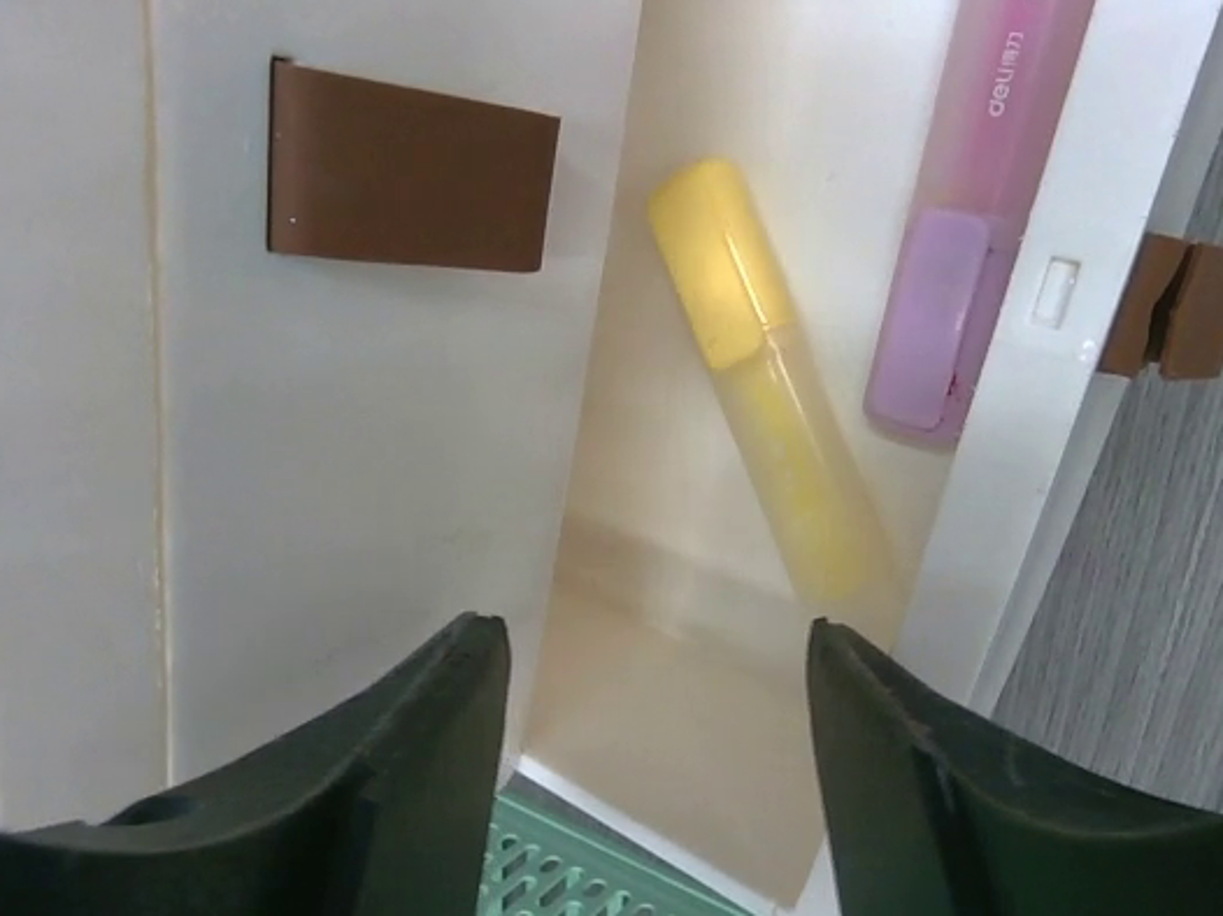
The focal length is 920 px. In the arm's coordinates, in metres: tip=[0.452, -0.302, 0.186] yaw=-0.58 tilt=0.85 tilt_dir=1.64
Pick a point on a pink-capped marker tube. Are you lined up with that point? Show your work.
Pink-capped marker tube: pixel (1028, 5)
Where the gripper would land, going straight down: (832, 543)
Offset right in the picture ≈ 0.035 m
Offset up in the picture ≈ 0.104 m
Picture right, in the arm's axes = (cos(yaw), sin(yaw)) = (cos(-0.58), sin(-0.58)) = (0.836, -0.548)
Picture up, in the arm's axes = (-sin(yaw), cos(yaw)) = (0.548, 0.836)
Move = offset right · picture right + offset up · picture up = 0.035 · (0.836, -0.548) + 0.104 · (0.548, 0.836) = (0.086, 0.068) m
Target = tip + move = (0.452, -0.302) + (0.086, 0.068) = (0.538, -0.234) m
Length of the move = √(0.086² + 0.068²) = 0.110 m
Lined up (within 0.02 m)? 0.110 ≥ 0.02, so no
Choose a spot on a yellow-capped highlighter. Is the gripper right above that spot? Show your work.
Yellow-capped highlighter: pixel (707, 231)
Where the gripper would land, going straight down: (832, 543)
Offset right in the picture ≈ -0.029 m
Offset up in the picture ≈ 0.068 m
Picture right, in the arm's axes = (cos(yaw), sin(yaw)) = (cos(-0.58), sin(-0.58)) = (0.836, -0.548)
Picture up, in the arm's axes = (-sin(yaw), cos(yaw)) = (0.548, 0.836)
Move = offset right · picture right + offset up · picture up = -0.029 · (0.836, -0.548) + 0.068 · (0.548, 0.836) = (0.013, 0.073) m
Target = tip + move = (0.452, -0.302) + (0.013, 0.073) = (0.465, -0.229) m
Length of the move = √(0.013² + 0.073²) = 0.074 m
Lined up (within 0.02 m)? 0.074 ≥ 0.02, so no
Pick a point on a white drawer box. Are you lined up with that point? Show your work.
White drawer box: pixel (238, 468)
Where the gripper would land, going straight down: (832, 543)
Offset right in the picture ≈ -0.021 m
Offset up in the picture ≈ 0.033 m
Picture right, in the arm's axes = (cos(yaw), sin(yaw)) = (cos(-0.58), sin(-0.58)) = (0.836, -0.548)
Picture up, in the arm's axes = (-sin(yaw), cos(yaw)) = (0.548, 0.836)
Move = offset right · picture right + offset up · picture up = -0.021 · (0.836, -0.548) + 0.033 · (0.548, 0.836) = (0.001, 0.039) m
Target = tip + move = (0.452, -0.302) + (0.001, 0.039) = (0.453, -0.263) m
Length of the move = √(0.001² + 0.039²) = 0.039 m
Lined up (within 0.02 m)? 0.039 ≥ 0.02, so no
